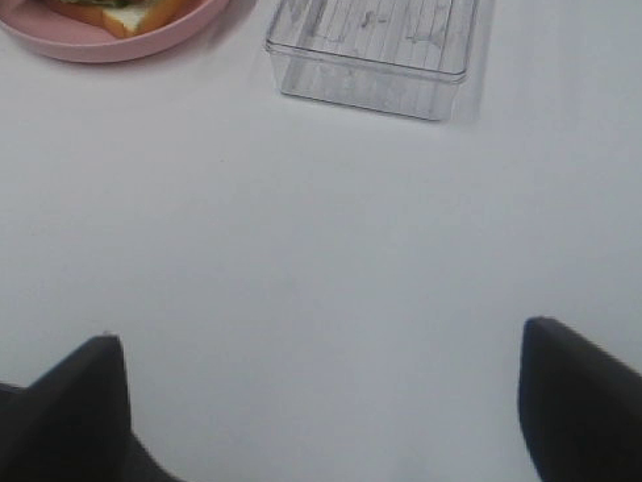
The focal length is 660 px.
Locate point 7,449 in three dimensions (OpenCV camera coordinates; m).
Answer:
(-0.038, 0.025, 0.081)

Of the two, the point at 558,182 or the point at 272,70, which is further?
the point at 272,70

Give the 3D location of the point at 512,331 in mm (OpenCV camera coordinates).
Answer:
(105, 49, 367)

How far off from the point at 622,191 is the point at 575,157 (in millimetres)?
36

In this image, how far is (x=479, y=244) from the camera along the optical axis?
0.395 m

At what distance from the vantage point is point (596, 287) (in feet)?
1.248

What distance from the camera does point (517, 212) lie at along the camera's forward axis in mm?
407

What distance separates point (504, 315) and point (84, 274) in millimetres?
241

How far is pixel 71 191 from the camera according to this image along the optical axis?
41.6cm

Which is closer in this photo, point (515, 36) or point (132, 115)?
point (132, 115)

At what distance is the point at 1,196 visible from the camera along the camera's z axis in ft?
1.357

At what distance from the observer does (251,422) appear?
1.123 ft

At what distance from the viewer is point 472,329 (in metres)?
0.367

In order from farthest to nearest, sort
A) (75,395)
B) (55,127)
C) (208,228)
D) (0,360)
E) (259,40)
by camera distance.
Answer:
(259,40) > (55,127) > (208,228) > (0,360) > (75,395)

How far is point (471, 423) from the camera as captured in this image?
34.2cm

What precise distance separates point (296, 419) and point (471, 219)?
0.525ft

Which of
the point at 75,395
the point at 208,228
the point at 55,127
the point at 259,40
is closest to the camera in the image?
the point at 75,395

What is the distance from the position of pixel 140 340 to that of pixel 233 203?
0.330 ft

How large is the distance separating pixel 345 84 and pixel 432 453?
0.235 m

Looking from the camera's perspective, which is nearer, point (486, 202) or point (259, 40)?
point (486, 202)

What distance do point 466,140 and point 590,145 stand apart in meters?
0.080

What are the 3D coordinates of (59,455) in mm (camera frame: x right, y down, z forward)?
(-36, 29, 92)

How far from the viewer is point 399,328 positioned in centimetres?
36.8
